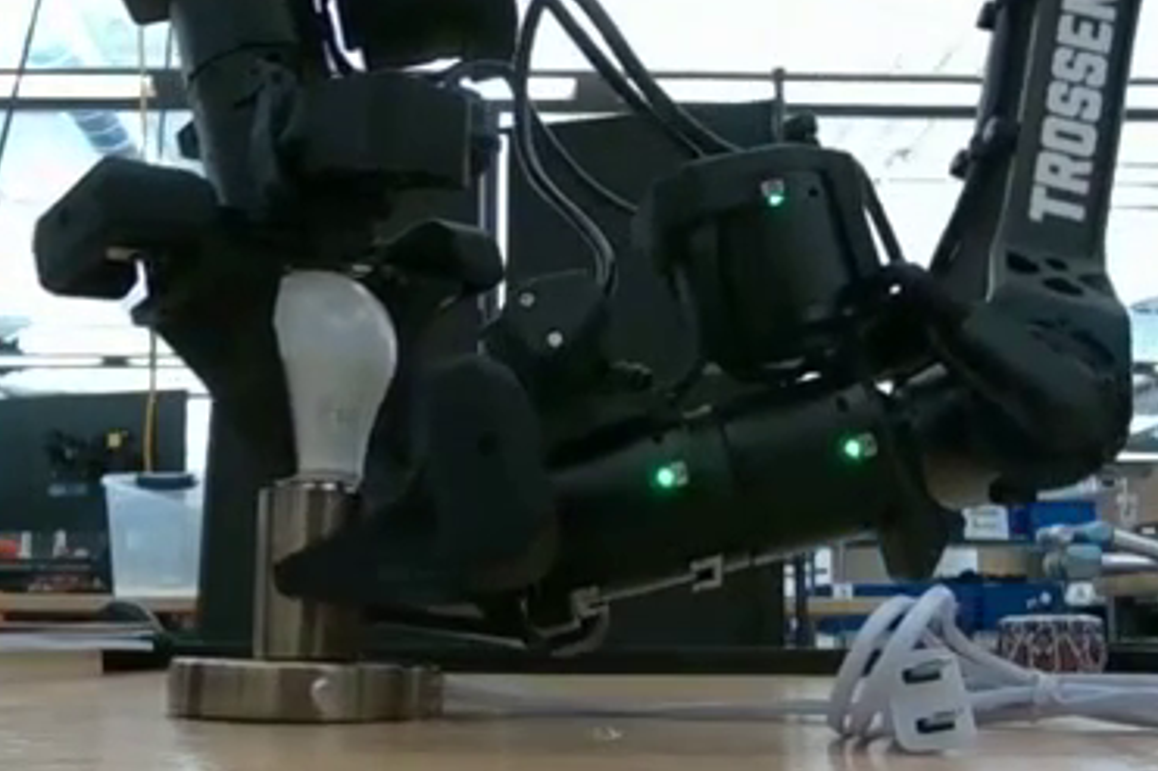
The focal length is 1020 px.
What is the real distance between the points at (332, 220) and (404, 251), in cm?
4.1
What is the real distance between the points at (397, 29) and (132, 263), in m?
0.14
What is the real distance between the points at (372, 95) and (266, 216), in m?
0.06
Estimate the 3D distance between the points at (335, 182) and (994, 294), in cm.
23.0
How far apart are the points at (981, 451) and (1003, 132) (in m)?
0.12
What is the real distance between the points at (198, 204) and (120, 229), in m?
0.03
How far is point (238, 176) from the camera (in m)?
0.37
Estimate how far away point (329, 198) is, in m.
0.37
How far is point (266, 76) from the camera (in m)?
0.36
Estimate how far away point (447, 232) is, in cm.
41.6
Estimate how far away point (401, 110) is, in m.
0.33
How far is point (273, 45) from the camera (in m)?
0.37
